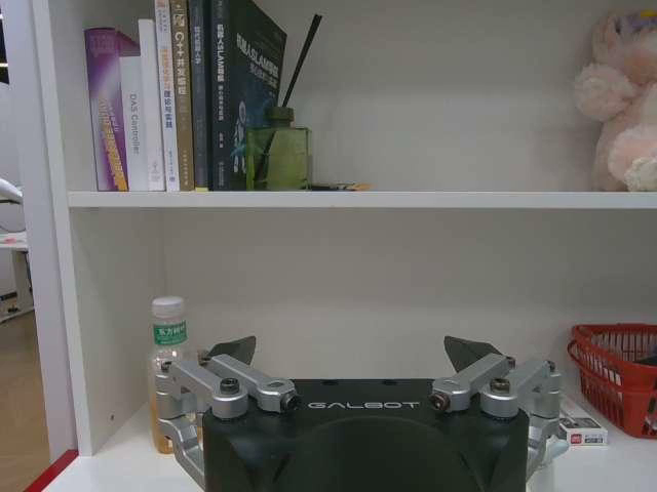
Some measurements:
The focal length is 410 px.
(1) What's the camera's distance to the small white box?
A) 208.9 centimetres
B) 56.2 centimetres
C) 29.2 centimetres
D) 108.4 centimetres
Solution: B)
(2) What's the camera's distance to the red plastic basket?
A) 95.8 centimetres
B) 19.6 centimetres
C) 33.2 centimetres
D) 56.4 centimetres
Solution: D)
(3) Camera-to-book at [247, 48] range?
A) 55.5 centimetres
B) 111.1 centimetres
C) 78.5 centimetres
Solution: A)
